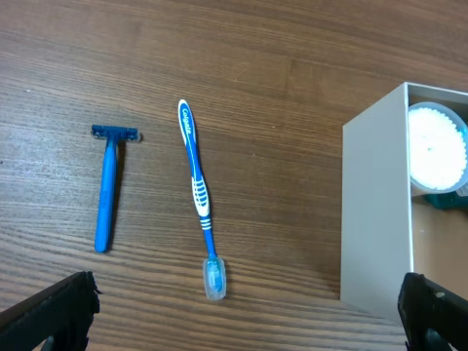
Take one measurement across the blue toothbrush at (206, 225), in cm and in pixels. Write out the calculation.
True size: about 18.3 cm
Edges: (188, 103), (218, 299)
Size in pixels = sqrt((218 - 188)^2 + (299 - 103)^2) = 198 px
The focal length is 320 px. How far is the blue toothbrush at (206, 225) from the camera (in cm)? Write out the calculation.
Depth = focal length * true size / size in pixels = 320 * 18.3 / 198 = 29.6 cm
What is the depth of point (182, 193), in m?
0.299
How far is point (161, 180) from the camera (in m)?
0.297
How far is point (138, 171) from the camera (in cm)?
29.5
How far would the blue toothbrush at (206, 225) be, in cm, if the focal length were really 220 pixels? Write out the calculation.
Depth = focal length * true size / size in pixels = 220 * 18.3 / 198 = 20.3 cm
